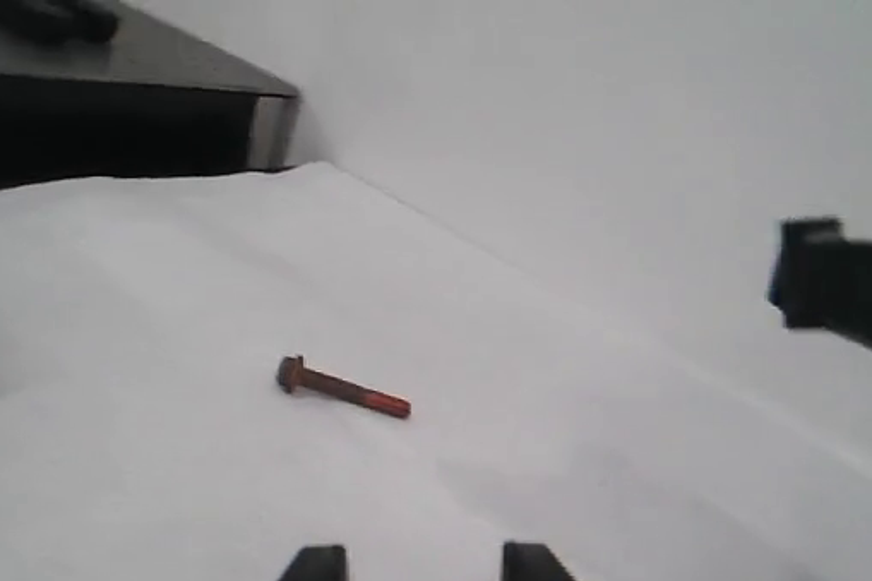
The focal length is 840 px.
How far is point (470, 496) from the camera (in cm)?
40.5
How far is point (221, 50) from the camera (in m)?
0.851
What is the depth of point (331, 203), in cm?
73.0
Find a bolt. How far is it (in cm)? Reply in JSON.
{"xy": [341, 388], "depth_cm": 43.1}
